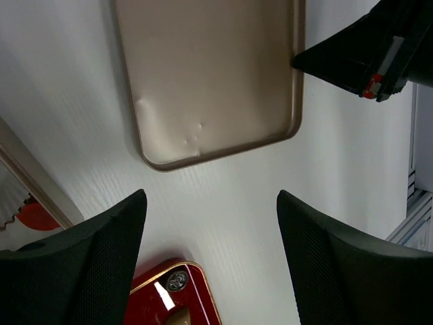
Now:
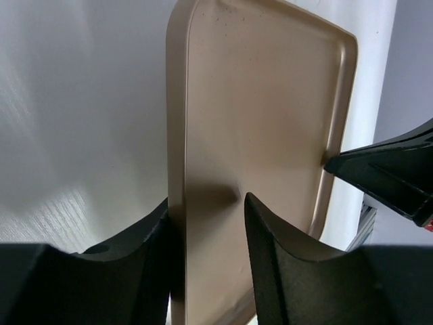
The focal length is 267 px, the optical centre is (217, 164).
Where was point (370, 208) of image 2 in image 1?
[424, 192]
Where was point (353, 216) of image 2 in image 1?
[397, 193]
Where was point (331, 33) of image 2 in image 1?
out of view
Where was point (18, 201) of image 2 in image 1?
[49, 93]
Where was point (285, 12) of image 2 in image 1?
out of view
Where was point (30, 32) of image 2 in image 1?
out of view
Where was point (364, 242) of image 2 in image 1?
[418, 230]
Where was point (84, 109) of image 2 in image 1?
[95, 28]
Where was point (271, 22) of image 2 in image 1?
out of view
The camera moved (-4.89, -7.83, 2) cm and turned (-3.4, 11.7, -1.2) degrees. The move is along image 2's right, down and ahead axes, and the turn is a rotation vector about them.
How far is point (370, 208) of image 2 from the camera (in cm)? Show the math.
Match in image 1: (424, 192)
Lens distortion: small
Corrected for the turn = (424, 192) rotated by (3.4, -11.7, 1.2) degrees = (347, 177)
Shift in y = 177 - 208 = -31 px
Pixels from centre = 177 - 164 = 13 px
Depth = (focal length * move down - pixels from centre * move ahead) / shift = (267 * (-7.83) - 13 * 2) / (-31) = (-2090.61 - 26) / (-31) = -2116.61 / (-31) = 68.3 cm
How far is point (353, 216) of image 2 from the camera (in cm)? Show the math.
Match in image 1: (397, 193)
Lens distortion: small
Corrected for the turn = (397, 193) rotated by (3.4, -11.7, 1.2) degrees = (325, 178)
Shift in y = 178 - 216 = -38 px
Pixels from centre = 178 - 164 = 14 px
Depth = (focal length * move down - pixels from centre * move ahead) / shift = (267 * (-7.83) - 14 * 2) / (-38) = (-2090.61 - 28) / (-38) = -2118.61 / (-38) = 55.8 cm
